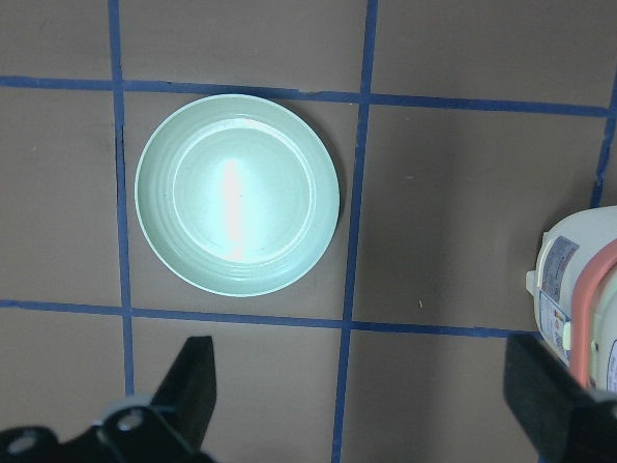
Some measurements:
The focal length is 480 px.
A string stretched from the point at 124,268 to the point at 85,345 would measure 101 millimeters.
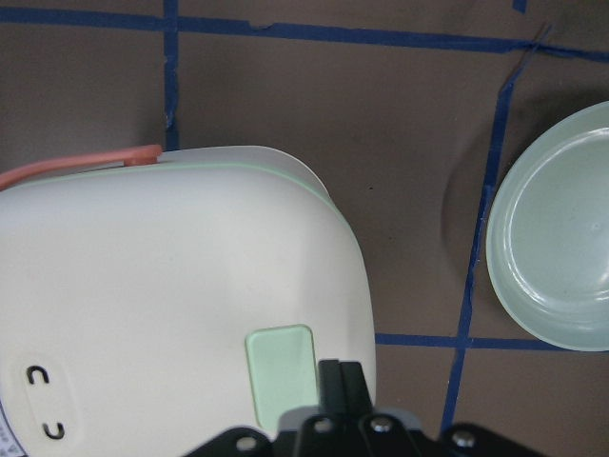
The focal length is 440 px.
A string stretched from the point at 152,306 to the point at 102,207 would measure 42 millimeters.
